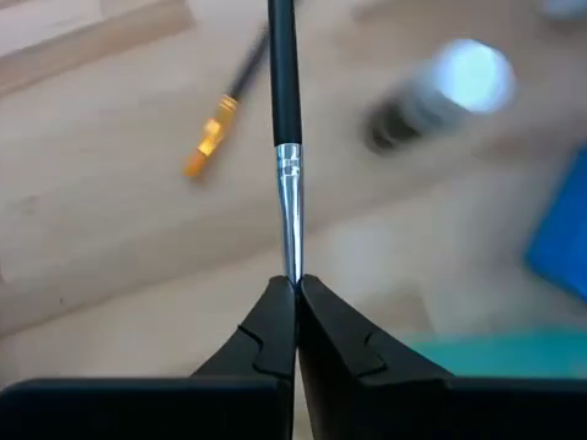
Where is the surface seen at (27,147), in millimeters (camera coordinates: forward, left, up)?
(237, 169, 46)

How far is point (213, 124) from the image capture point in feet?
0.83

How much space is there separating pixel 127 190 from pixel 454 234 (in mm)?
219

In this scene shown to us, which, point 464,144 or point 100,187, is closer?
point 100,187

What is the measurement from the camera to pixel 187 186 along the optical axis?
25.2 cm

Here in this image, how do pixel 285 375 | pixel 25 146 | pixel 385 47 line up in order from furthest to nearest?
pixel 385 47, pixel 25 146, pixel 285 375

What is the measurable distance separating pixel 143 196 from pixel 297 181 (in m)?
0.18

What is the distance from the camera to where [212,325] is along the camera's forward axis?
258 millimetres

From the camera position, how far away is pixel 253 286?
260mm

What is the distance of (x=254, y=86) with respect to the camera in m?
0.26

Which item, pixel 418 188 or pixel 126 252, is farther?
pixel 418 188

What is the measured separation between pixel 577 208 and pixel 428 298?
12.1 cm

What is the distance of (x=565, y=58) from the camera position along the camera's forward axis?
28.5cm

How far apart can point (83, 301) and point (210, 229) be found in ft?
0.31

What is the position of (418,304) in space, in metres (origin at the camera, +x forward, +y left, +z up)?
(0.277, -0.084, -0.058)

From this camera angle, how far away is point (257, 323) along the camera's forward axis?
0.249 ft

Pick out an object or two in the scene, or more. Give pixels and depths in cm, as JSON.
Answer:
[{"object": "silver ferrule", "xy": [285, 183], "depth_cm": 10.1}]

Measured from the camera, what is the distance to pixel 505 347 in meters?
0.29
